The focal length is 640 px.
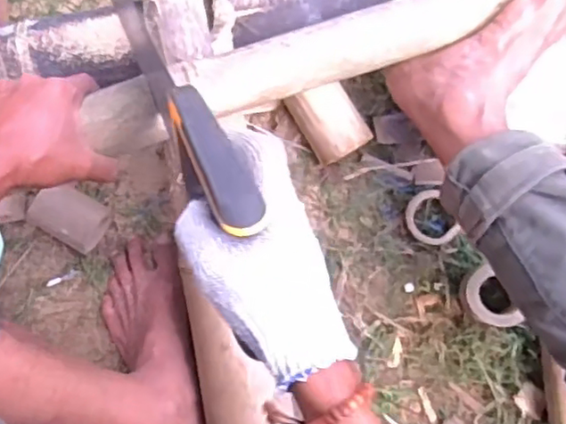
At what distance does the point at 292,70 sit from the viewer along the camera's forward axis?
588 millimetres

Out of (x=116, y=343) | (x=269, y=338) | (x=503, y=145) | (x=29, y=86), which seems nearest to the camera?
(x=269, y=338)

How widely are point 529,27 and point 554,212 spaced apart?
188 millimetres

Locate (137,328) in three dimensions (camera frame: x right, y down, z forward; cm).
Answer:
(-15.1, 12.1, 66.2)

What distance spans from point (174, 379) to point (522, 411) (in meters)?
0.38

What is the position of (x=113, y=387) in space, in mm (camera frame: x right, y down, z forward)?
(-150, 155, 561)

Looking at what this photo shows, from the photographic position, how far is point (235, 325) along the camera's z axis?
361mm

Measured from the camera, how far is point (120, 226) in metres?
0.74

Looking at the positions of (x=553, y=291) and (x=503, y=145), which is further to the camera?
(x=503, y=145)

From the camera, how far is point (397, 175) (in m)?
0.77

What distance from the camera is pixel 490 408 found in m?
0.73

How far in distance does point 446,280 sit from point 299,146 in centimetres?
22.6

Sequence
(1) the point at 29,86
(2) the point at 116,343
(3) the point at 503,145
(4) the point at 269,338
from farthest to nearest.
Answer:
(2) the point at 116,343, (3) the point at 503,145, (1) the point at 29,86, (4) the point at 269,338

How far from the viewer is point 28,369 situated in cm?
50.2

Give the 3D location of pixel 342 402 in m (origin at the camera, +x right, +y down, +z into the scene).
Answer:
(0.031, 0.100, 0.346)

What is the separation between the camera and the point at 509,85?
63.6 cm

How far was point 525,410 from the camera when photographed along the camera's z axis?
28.36 inches

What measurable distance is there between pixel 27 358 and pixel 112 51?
347 millimetres

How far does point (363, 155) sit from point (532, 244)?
259mm

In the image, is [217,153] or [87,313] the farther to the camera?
[87,313]

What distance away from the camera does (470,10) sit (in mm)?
642

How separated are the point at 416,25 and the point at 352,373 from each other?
1.283 feet

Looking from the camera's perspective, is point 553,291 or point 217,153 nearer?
point 217,153
